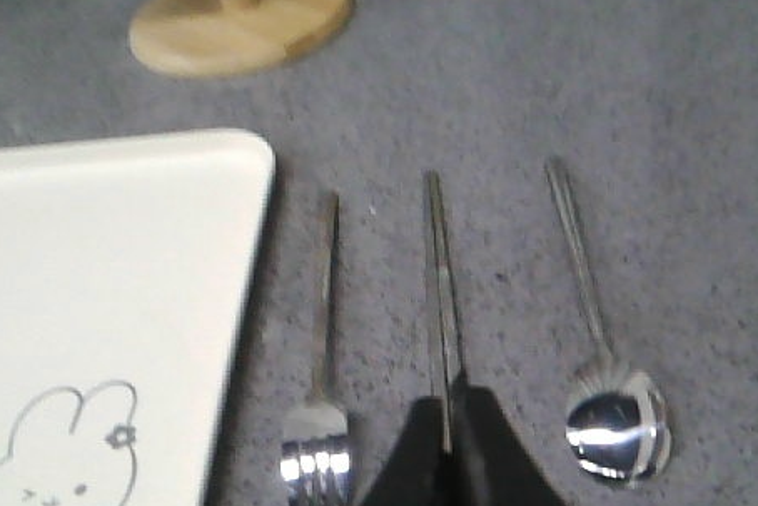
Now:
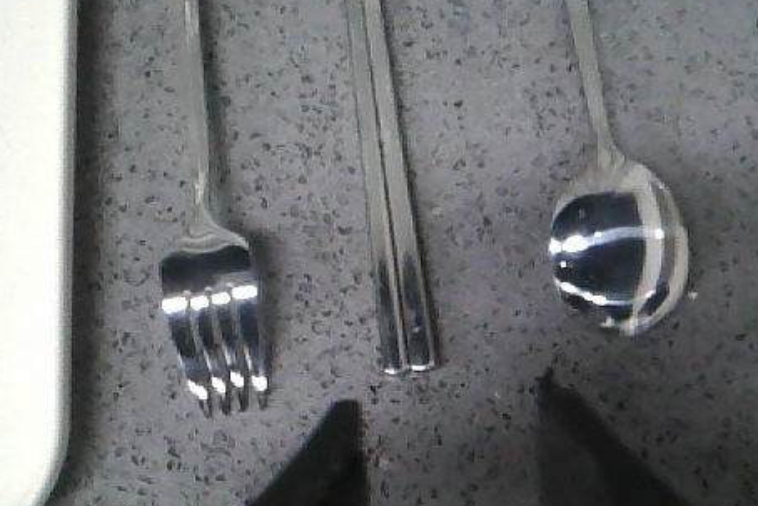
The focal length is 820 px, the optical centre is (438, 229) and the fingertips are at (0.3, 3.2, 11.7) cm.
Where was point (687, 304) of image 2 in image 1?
[674, 466]
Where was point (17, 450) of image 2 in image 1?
out of view
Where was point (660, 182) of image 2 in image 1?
[648, 382]
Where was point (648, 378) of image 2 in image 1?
out of view
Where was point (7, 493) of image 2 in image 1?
out of view
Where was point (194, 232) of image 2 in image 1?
[306, 405]
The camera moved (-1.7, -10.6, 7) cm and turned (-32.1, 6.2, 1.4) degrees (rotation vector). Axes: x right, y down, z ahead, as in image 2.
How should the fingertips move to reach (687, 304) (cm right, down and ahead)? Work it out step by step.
Same point in image 1: (674, 466)
Lens distortion: small
With the camera's turn undone = (674, 466) rotated by (32.1, -6.2, -1.4) degrees = (578, -11)
Disparity in y = -11 - 304 = -315 px
Pixels from centre = -11 - 229 = -240 px
Depth = (focal length * move down - pixels from centre * move ahead) / disparity = (820 * (-10.6) - (-240) * 7) / (-315) = (-8692 - (-1680)) / (-315) = -7012 / (-315) = 22.3 cm
Right of the camera = (x - centre x) * depth / focal length = (687 - 438) * 22.3 / 820 = 6.8 cm
Down from the camera = (y - centre y) * depth / focal length = (304 - 229) * 22.3 / 820 = 2.0 cm
From the fingertips = (right, down, depth) - fingertips = (6.8, 2.0, 22.3) - (0.3, 3.2, 11.7) = (6.5, -1.2, 10.6) cm
Would closing now pinch that exact spot? no
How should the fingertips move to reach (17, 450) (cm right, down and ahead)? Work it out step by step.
Same point in image 1: out of view, so can't triangulate
Depth by eye ≈ 21.0 cm
Right of the camera = (x - centre x) * depth / focal length = (17 - 438) * 21.0 / 820 = -10.8 cm
Down from the camera = (y - centre y) * depth / focal length = (450 - 229) * 21.0 / 820 = 5.7 cm
From the fingertips = (right, down, depth) - fingertips = (-10.8, 5.7, 21.0) - (0.3, 3.2, 11.7) = (-11.1, 2.5, 9.3) cm
Would closing now pinch that exact spot? no
